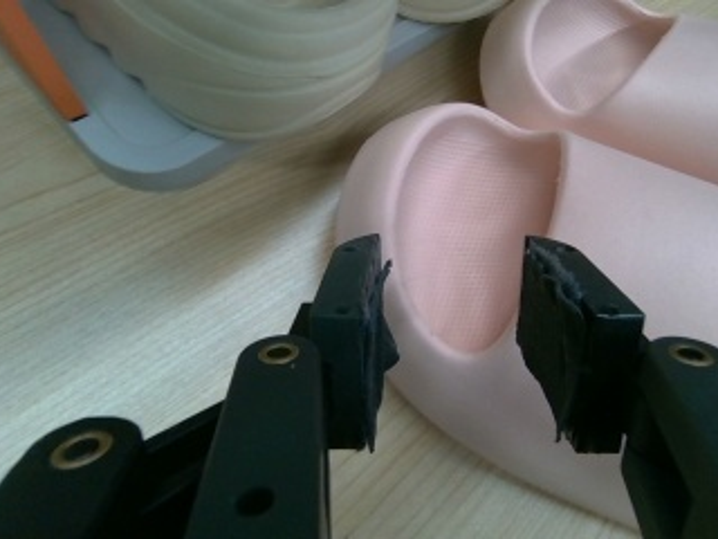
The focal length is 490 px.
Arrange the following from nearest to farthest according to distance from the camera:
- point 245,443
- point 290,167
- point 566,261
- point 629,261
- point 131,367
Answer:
point 245,443
point 566,261
point 629,261
point 131,367
point 290,167

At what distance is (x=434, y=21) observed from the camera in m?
0.197

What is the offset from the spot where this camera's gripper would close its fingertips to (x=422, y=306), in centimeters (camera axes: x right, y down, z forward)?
(-0.1, 0.5, 3.8)

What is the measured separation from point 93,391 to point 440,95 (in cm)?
17.3

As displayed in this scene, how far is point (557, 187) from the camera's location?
13.7 centimetres

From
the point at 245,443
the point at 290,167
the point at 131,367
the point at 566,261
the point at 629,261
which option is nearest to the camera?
the point at 245,443

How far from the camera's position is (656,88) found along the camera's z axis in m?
0.162

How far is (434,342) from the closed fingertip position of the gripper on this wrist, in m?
0.029

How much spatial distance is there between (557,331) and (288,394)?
1.92 inches

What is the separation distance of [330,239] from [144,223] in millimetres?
61

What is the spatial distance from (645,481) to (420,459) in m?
0.097

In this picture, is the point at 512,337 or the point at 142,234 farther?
the point at 142,234

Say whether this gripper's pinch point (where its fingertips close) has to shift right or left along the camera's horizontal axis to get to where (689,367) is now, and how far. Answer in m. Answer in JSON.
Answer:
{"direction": "right", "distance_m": 0.027}

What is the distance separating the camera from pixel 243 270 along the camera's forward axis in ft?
0.547

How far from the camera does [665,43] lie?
0.551 feet

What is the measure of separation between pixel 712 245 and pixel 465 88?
129 millimetres

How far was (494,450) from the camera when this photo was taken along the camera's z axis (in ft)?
0.477

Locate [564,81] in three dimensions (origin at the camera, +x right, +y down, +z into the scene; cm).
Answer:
(8.0, -7.3, 18.3)

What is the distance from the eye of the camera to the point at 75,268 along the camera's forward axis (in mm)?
157

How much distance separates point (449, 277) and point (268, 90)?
7.9cm

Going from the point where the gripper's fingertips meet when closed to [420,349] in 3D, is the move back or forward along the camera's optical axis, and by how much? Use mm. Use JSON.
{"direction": "forward", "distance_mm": 27}

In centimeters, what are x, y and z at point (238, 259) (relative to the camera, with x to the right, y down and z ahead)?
(-4.0, -0.3, 16.8)

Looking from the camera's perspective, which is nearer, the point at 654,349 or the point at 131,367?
the point at 654,349

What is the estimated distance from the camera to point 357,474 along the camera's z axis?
0.151m

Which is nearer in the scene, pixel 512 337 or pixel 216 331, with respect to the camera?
pixel 512 337

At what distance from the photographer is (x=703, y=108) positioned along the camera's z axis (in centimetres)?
15.9

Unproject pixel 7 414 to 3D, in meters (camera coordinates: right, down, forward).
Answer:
(-0.095, 0.039, 0.140)
